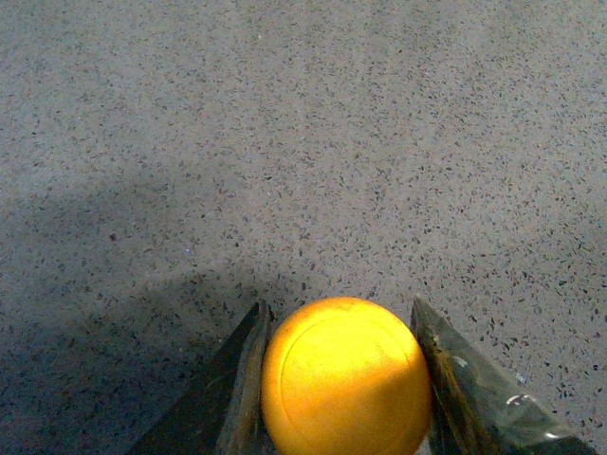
What distance is there between the point at (x=503, y=365) and the speckled grey tabletop located at (x=303, y=142)? In millimeters, please.
=> Straight-line distance, the point at (x=503, y=365) to the speckled grey tabletop located at (x=303, y=142): 137 millimeters.
Tell me which of the point at (x=68, y=74) and the point at (x=193, y=193) sits nearer to the lens.
=> Comparing how far the point at (x=68, y=74) and the point at (x=193, y=193) are from the camera, the nearer is the point at (x=193, y=193).
I want to know how far the speckled grey tabletop located at (x=303, y=142) is from the camera. In millimeters, please.
=> The depth of the speckled grey tabletop located at (x=303, y=142) is 200 millimeters.
camera to the point at (x=253, y=66) distance pls
In millimeters, please.
=> Measured from the camera, the point at (x=253, y=66) is 231 millimeters away.
From the viewpoint of this shot, is the point at (x=503, y=365) under 80 millimeters away?
=> No.
